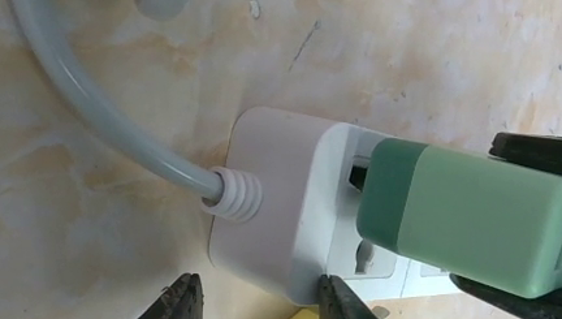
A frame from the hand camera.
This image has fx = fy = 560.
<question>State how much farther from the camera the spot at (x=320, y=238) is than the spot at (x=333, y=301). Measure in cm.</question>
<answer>2.2 centimeters</answer>
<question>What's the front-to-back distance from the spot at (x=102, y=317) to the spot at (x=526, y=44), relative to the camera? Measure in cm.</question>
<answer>13.5 centimeters</answer>
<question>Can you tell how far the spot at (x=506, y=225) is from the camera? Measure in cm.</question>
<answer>11.6 centimeters</answer>
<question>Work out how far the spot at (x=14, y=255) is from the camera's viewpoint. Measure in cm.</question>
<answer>11.9 centimeters</answer>
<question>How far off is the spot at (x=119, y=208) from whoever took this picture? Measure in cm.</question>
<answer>13.5 centimeters</answer>
